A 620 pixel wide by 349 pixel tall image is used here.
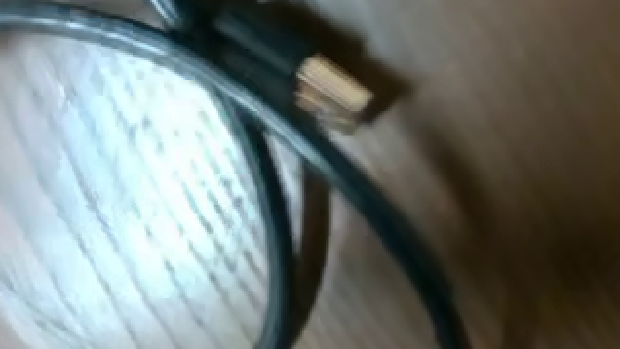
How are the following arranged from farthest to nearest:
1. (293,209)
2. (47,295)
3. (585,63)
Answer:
(47,295) > (293,209) > (585,63)

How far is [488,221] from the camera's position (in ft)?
0.385

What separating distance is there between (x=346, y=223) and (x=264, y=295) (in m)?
0.025

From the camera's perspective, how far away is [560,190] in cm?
11.2

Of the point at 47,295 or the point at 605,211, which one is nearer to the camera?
the point at 605,211

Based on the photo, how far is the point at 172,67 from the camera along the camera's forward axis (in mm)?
120

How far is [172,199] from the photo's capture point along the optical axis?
13.8 cm

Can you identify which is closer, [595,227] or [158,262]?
[595,227]

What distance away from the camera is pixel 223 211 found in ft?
0.442

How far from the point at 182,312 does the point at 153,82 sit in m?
0.051

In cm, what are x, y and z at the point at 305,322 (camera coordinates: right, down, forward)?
(-0.1, 3.2, 13.5)

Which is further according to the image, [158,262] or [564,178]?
[158,262]

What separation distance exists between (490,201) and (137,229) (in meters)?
0.076

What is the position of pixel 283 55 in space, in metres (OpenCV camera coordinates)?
(-0.004, -0.021, 0.113)

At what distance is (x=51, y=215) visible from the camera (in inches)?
5.87

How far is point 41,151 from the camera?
0.478ft

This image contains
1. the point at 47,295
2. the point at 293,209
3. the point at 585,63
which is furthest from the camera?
the point at 47,295

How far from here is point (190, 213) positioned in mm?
137

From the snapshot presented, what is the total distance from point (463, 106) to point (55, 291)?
104mm

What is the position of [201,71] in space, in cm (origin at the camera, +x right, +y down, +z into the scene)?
(-1.9, -1.8, 11.6)

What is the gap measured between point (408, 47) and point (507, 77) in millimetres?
19

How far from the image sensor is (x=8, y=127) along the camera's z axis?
0.147 metres

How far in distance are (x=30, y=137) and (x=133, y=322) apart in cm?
4.7
